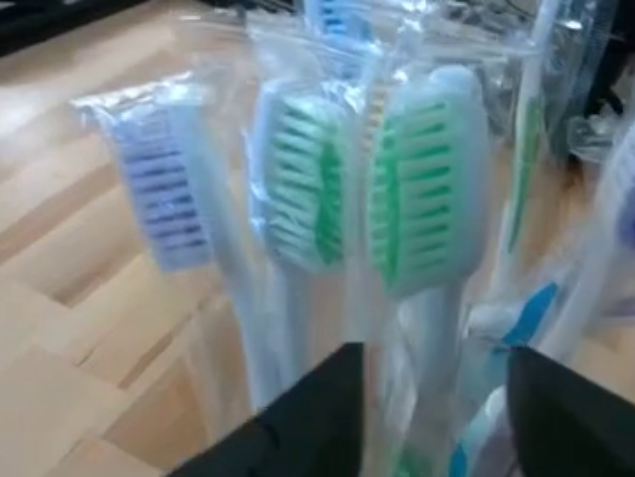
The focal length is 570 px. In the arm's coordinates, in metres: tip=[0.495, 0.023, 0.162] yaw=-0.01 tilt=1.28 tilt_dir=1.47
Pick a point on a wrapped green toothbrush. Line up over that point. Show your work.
Wrapped green toothbrush: pixel (426, 187)
Going straight down, the gripper lands at: (439, 378)
Offset right in the picture ≈ -0.014 m
Offset up in the picture ≈ 0.004 m
Picture right, in the arm's axes = (cos(yaw), sin(yaw)) = (cos(-0.01), sin(-0.01)) = (1.000, -0.010)
Picture up, in the arm's axes = (-sin(yaw), cos(yaw)) = (0.010, 1.000)
Move = offset right × picture right + offset up × picture up = -0.014 × (1.000, -0.010) + 0.004 × (0.010, 1.000) = (-0.014, 0.004) m
Target = tip + move = (0.495, 0.023) + (-0.014, 0.004) = (0.481, 0.027) m
Length of the move = √((-0.014)² + 0.004²) = 0.015 m
Already lined up (within 0.02 m)? 0.015 < 0.02, so yes
